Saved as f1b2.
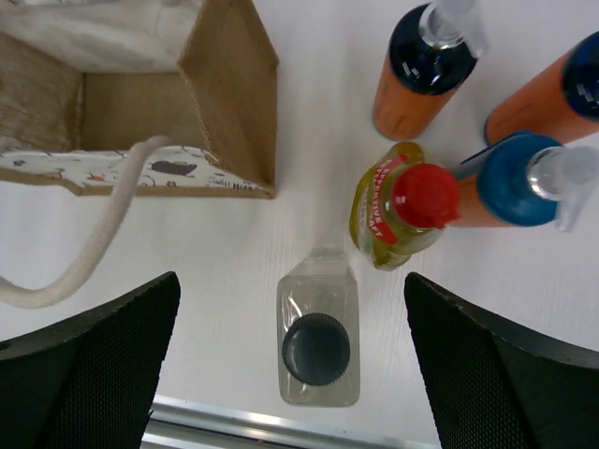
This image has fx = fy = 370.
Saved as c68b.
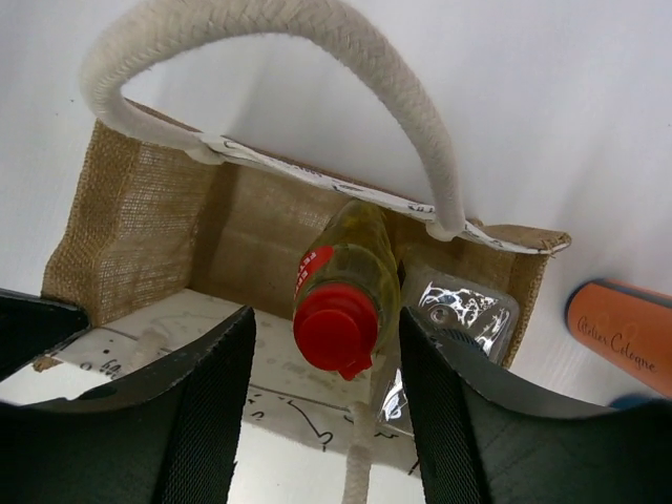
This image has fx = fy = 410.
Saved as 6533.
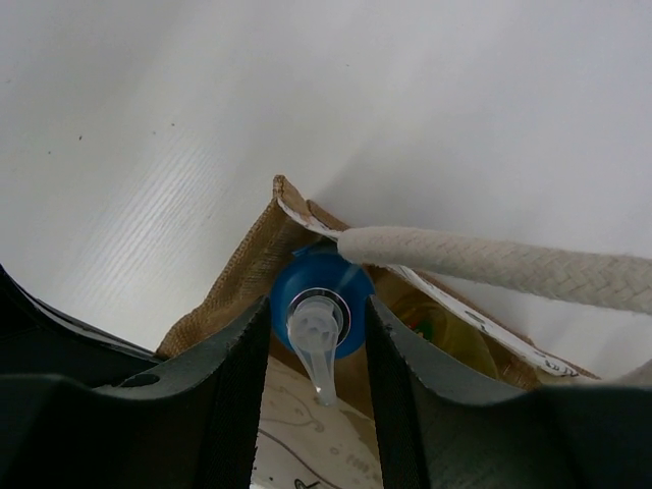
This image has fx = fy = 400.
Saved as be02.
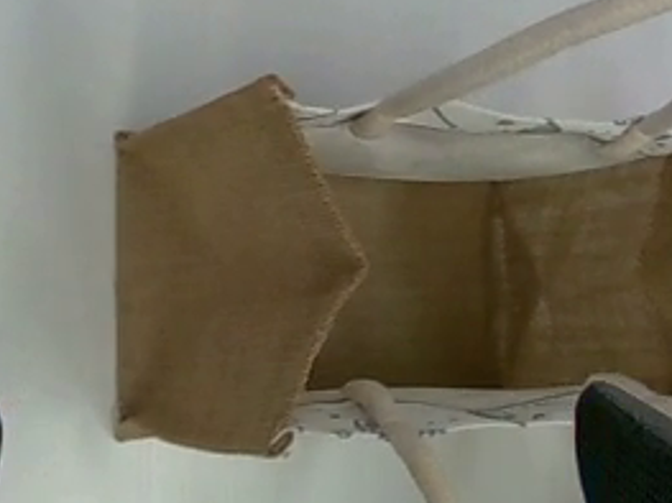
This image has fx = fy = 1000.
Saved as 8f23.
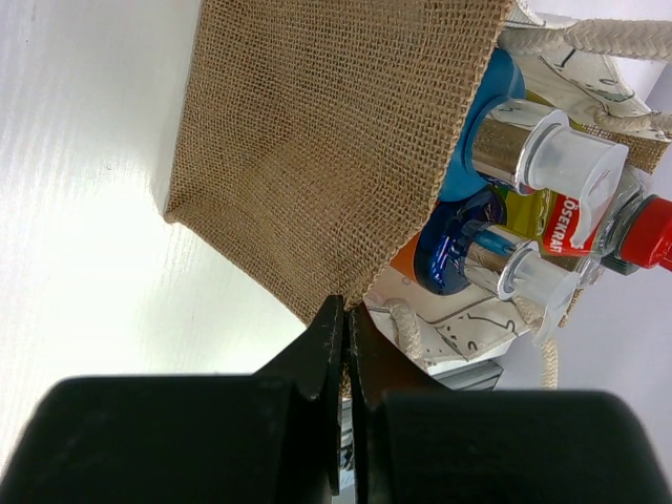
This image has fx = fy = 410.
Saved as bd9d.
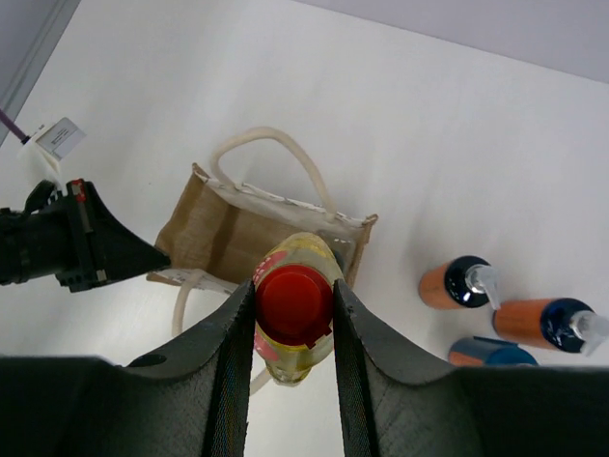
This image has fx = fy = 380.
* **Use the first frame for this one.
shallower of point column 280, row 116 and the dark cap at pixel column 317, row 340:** The dark cap at pixel column 317, row 340.
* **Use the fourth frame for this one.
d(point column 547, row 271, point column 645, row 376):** 3.0 inches.
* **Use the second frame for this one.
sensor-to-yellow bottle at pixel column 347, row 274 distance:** 6.1 inches.
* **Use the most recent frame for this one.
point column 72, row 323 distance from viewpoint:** 21.9 inches.
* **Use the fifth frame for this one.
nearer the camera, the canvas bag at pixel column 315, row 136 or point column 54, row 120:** The canvas bag at pixel column 315, row 136.
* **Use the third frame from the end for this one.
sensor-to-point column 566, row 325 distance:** 18.9 inches.
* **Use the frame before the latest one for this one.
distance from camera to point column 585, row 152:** 4.6 inches.
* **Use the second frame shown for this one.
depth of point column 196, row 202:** 11.0 inches.
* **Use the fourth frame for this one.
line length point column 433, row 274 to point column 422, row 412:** 6.9 inches.
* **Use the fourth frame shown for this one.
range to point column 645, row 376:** 17.3 inches.
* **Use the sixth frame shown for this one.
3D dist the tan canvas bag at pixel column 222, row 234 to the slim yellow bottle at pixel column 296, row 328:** 17.7 inches.
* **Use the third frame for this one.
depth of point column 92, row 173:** 13.4 inches.
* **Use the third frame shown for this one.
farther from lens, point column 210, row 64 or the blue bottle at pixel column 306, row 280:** Point column 210, row 64.
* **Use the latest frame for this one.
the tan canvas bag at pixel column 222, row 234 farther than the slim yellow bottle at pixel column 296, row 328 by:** 17.1 inches.
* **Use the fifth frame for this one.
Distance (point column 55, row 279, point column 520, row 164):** 8.9 inches.
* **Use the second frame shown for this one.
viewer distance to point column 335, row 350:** 5.2 inches.
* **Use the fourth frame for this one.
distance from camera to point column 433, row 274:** 20.7 inches.
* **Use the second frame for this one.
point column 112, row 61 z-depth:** 3.2 inches.
